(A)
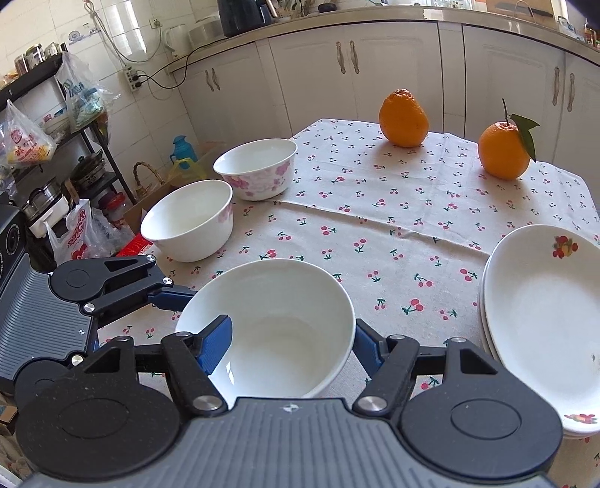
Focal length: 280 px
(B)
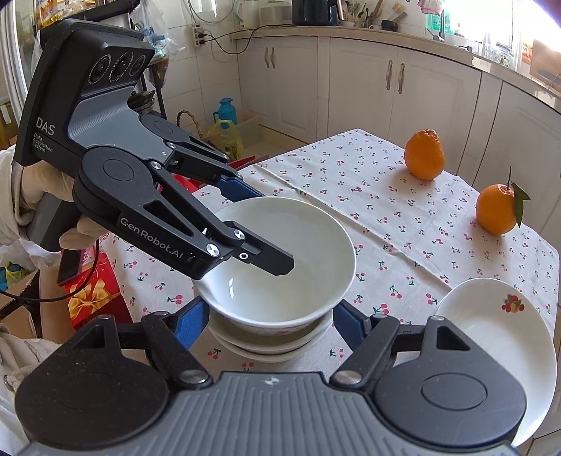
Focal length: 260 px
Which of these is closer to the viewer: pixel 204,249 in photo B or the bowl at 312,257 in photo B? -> pixel 204,249 in photo B
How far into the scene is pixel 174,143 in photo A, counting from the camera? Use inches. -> 59.9 in
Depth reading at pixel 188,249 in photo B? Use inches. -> 4.3 in
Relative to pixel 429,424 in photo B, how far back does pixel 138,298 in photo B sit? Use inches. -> 9.1 in
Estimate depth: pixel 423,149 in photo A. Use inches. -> 15.2 in
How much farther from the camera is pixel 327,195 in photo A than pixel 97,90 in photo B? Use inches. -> 9.6 in
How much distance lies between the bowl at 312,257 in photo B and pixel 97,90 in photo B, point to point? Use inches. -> 6.5 in
